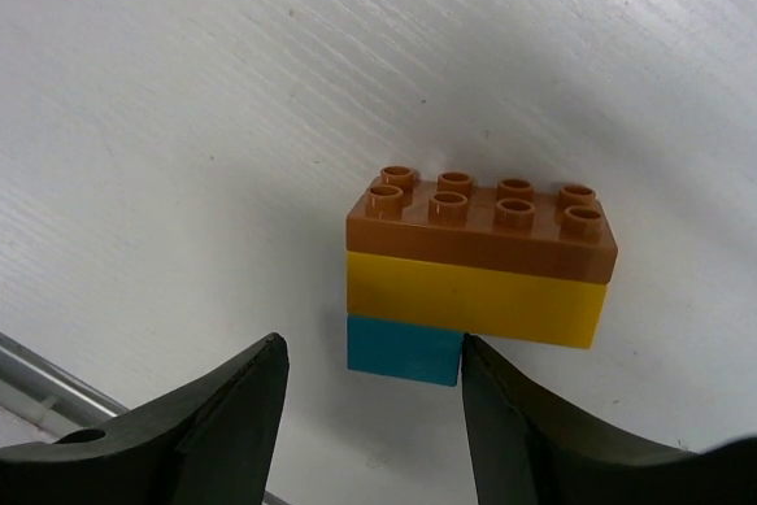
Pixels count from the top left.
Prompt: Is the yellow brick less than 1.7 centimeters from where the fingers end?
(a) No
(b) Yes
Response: a

